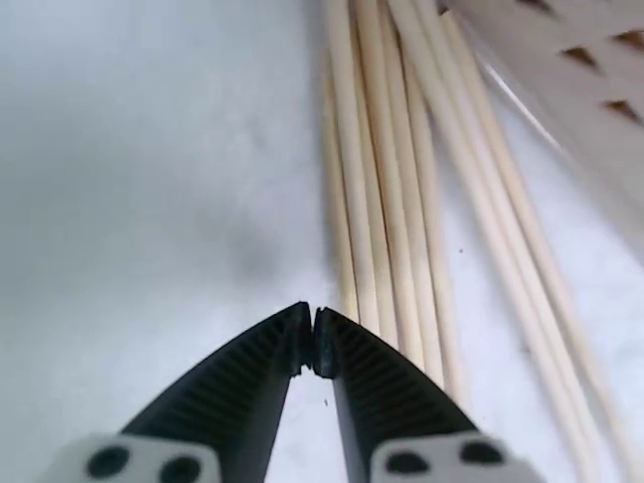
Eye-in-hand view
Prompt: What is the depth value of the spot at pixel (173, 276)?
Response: 15.1 centimeters.

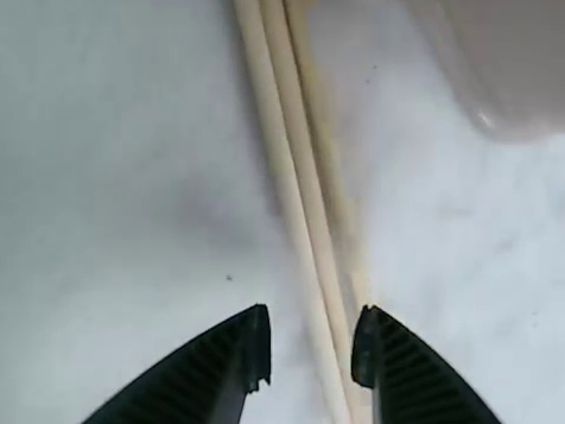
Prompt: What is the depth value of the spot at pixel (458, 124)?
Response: 17.1 centimeters.

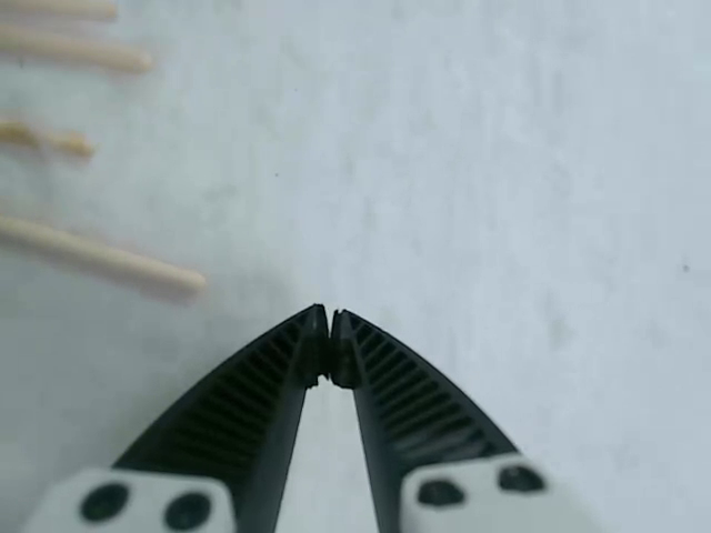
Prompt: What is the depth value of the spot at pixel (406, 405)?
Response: 9.9 centimeters.

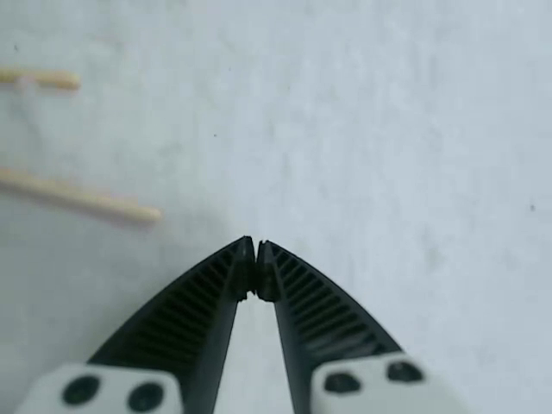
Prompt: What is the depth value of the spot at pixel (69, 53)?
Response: 16.9 centimeters.

